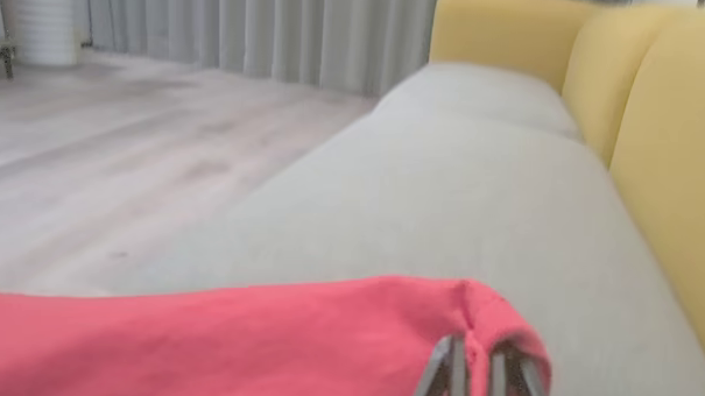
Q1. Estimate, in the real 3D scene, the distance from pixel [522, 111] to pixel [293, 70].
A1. They're about 238.0 centimeters apart.

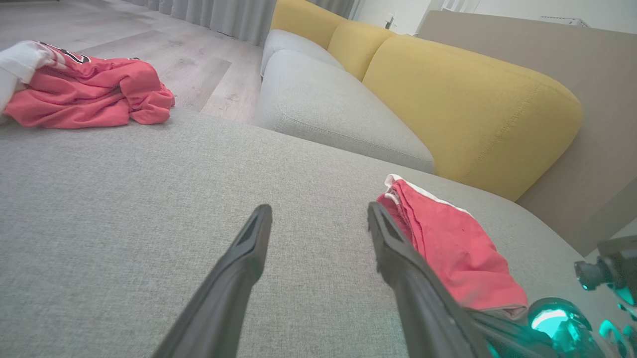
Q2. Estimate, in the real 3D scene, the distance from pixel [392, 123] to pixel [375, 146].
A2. They're about 20.8 centimeters apart.

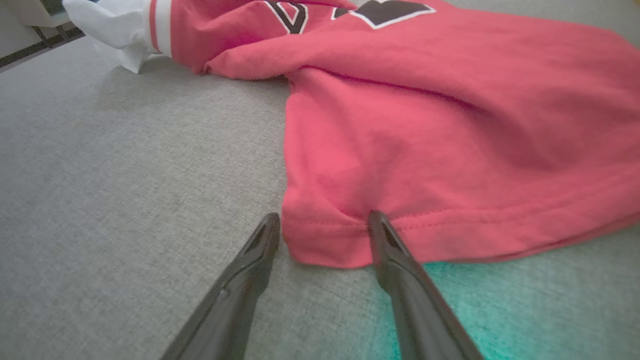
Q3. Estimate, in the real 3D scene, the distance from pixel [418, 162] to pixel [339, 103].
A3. They're about 4.6 centimeters apart.

